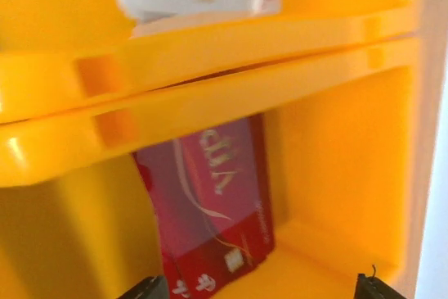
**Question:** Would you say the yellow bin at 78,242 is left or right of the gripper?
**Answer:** left

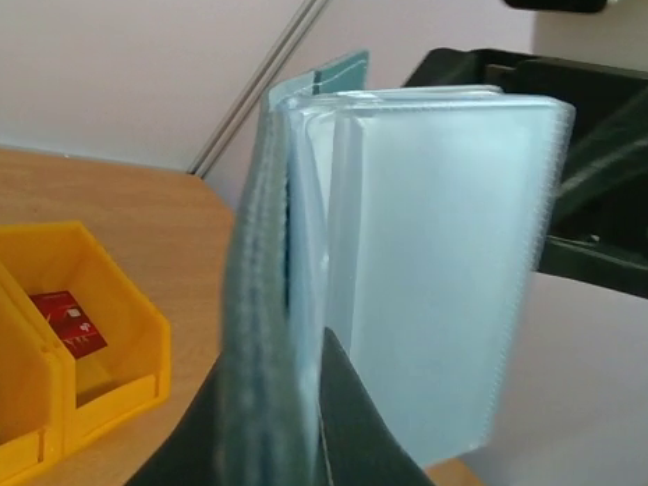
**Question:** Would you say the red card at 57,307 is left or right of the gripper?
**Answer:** left

